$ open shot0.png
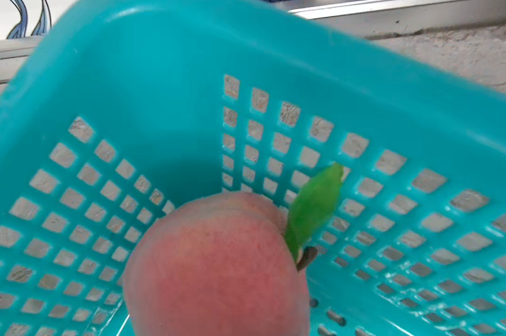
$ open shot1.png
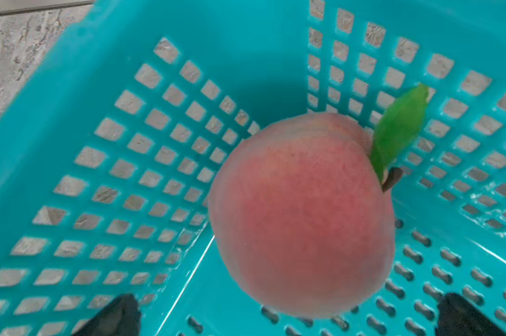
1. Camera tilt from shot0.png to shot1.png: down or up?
down
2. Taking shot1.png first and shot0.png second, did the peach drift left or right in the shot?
left
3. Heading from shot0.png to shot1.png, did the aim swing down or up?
down
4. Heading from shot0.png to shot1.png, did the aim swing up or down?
down
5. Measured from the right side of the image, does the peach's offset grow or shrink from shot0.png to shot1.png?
shrink
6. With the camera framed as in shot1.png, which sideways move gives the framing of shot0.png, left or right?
right
